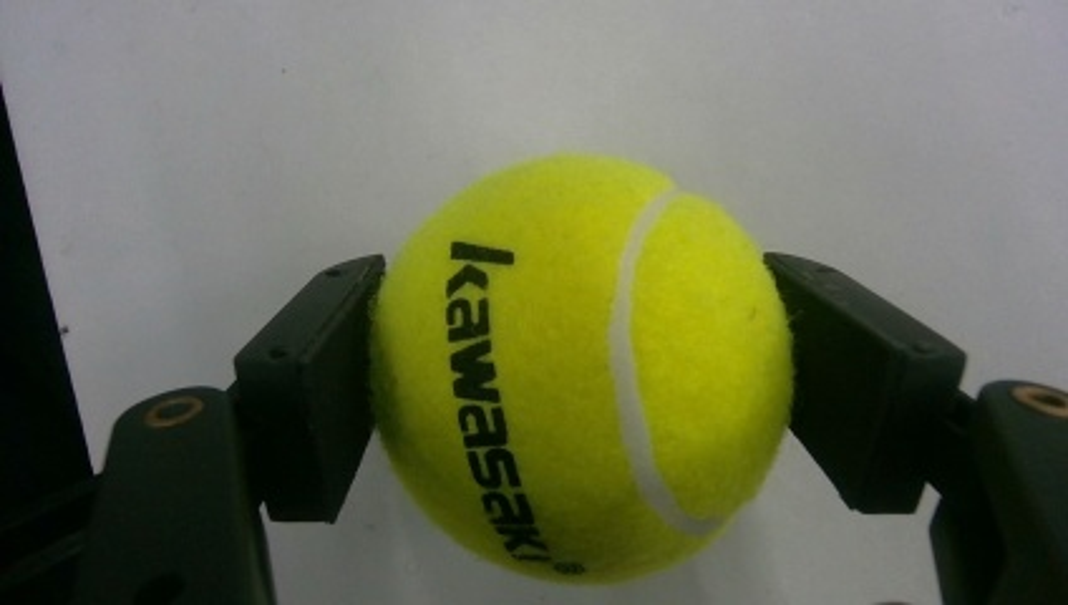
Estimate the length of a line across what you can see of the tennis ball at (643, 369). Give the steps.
Actual size ≈ 6.2 cm
Endpoints: (374, 369), (789, 369)
Apparent size = 789 − 374 = 415 px
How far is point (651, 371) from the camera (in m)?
0.068
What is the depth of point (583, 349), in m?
0.068
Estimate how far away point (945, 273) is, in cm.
13.0
